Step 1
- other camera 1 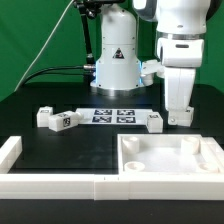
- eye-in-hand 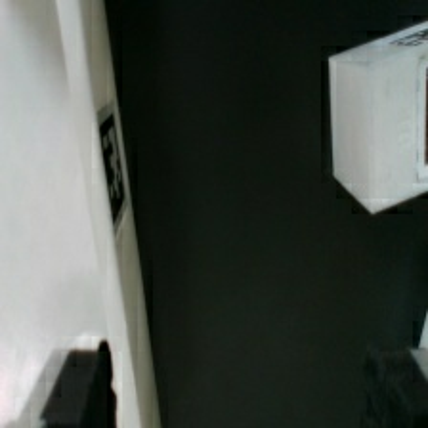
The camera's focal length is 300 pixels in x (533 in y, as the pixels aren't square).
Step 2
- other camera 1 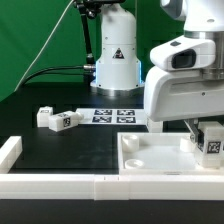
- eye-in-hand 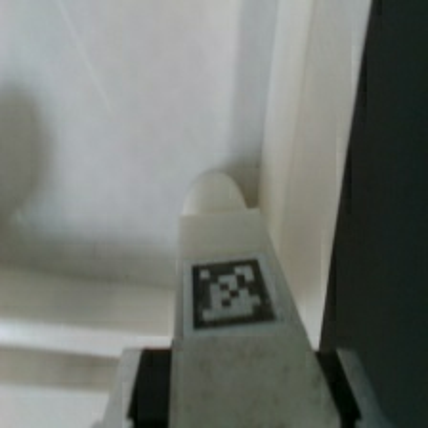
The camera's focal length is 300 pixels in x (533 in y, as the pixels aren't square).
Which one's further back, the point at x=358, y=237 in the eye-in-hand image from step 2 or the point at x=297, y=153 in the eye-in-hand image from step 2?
The point at x=358, y=237 in the eye-in-hand image from step 2
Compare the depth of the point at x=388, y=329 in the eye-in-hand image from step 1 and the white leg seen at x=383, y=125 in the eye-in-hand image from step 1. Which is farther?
The point at x=388, y=329 in the eye-in-hand image from step 1
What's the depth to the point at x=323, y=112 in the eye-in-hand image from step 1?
Roughly 0.132 m
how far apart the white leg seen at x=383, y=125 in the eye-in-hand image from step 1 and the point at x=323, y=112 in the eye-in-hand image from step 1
Roughly 0.031 m
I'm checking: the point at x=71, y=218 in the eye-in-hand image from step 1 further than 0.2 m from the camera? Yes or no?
No
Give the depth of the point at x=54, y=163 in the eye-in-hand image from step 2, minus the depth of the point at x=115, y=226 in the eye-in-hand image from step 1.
0.027 m
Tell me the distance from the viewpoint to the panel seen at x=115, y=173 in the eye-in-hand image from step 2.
Roughly 0.134 m
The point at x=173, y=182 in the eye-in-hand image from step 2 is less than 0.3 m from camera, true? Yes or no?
Yes
